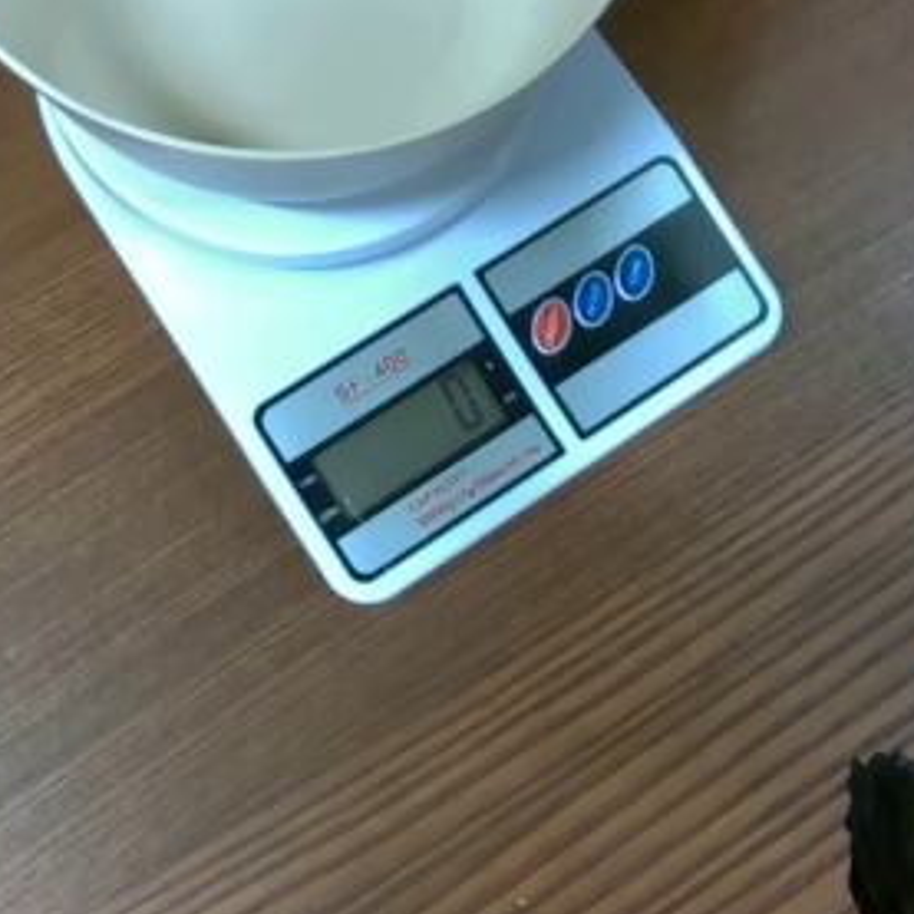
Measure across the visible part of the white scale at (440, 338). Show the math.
Actual span ≈ 14.9 cm
Edges: (193, 368), (635, 86)
Span in pixels = √((635 - 193)² + (368 - 86)²) = 524 px
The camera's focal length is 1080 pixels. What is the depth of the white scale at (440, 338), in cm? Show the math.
Depth = focal length × actual span / span in pixels = 1080 × 14.9 / 524 = 30.7 cm
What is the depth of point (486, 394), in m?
0.294
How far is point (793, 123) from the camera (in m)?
0.334
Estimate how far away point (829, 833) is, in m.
0.297
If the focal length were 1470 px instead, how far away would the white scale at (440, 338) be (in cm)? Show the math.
Depth = focal length × actual span / span in pixels = 1470 × 14.9 / 524 = 41.8 cm
